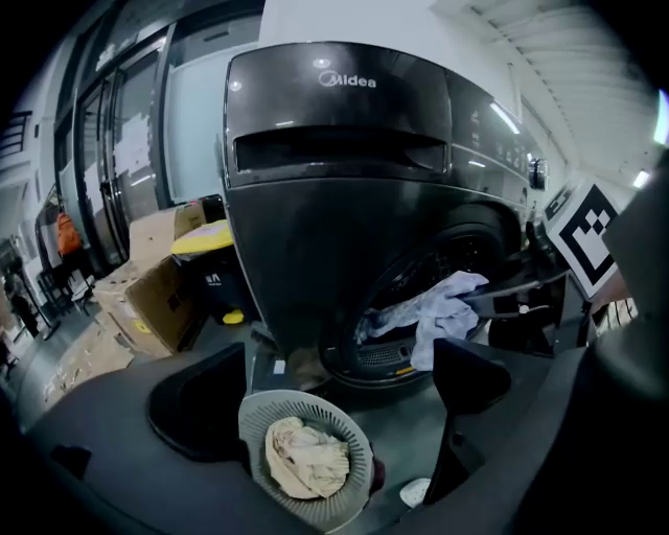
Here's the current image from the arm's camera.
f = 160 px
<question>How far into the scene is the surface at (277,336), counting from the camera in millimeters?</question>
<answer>200</answer>
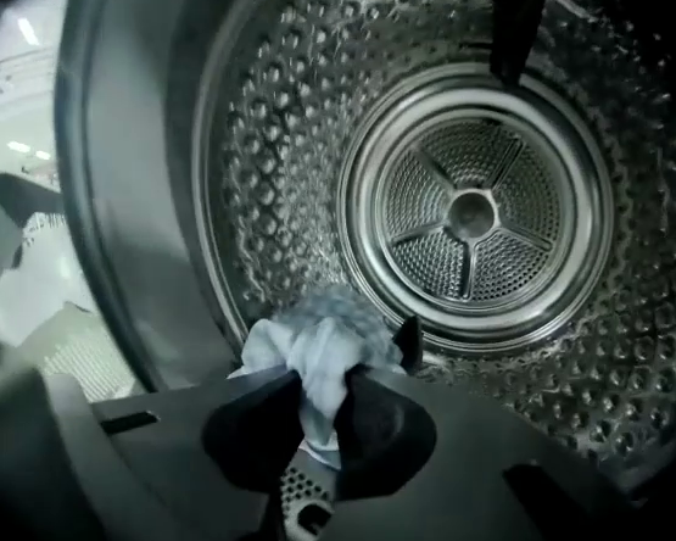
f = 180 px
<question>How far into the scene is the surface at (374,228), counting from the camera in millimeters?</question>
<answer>427</answer>
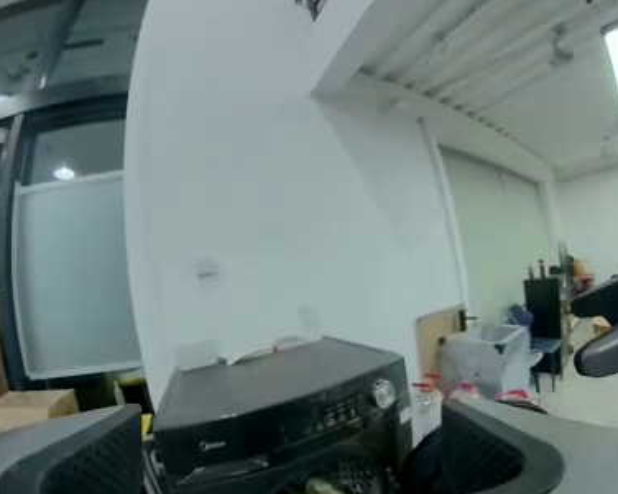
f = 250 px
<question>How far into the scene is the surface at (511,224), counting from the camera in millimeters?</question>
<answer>3044</answer>
